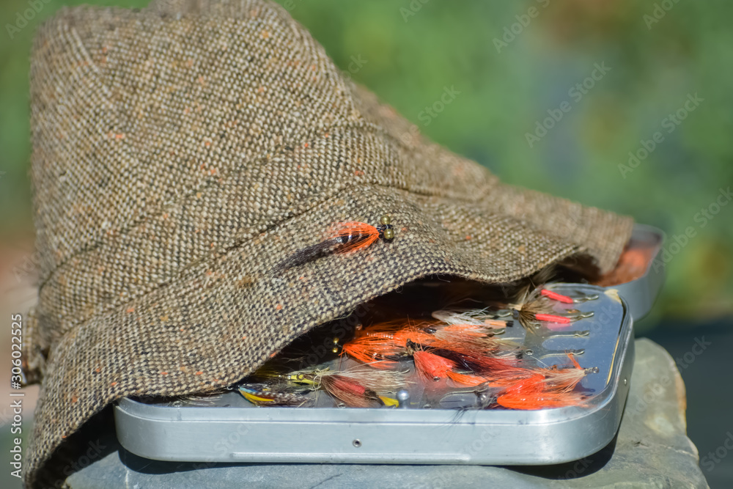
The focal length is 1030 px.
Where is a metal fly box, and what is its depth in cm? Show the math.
Position in the image: (423, 406)
Edge pixels: (130, 450), (632, 362)
Apparent size = √((632 - 130)² + (450 - 362)²) = 510 px
Physical size ≈ 15.2 cm
Distance from the camera = focal length · physical size / apparent size = 1030 · 15.2 / 510 = 30.7 cm
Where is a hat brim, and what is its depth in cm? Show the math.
Position in the image: (294, 299)
Edge pixels: (43, 383), (628, 220)
Apparent size = √((628 - 43)² + (383 - 220)²) = 607 px
Physical size ≈ 19.4 cm
Distance from the camera = focal length · physical size / apparent size = 1030 · 19.4 / 607 = 32.9 cm
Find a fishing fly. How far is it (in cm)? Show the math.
Position in the image: (341, 241)
Edge pixels: (275, 267), (391, 225)
Apparent size = √((391 - 275)² + (267 - 225)²) = 123 px
Physical size ≈ 3.9 cm
Distance from the camera = focal length · physical size / apparent size = 1030 · 3.9 / 123 = 32.7 cm
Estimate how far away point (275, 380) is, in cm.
32.3
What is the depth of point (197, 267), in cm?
34.0
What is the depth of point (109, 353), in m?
0.33
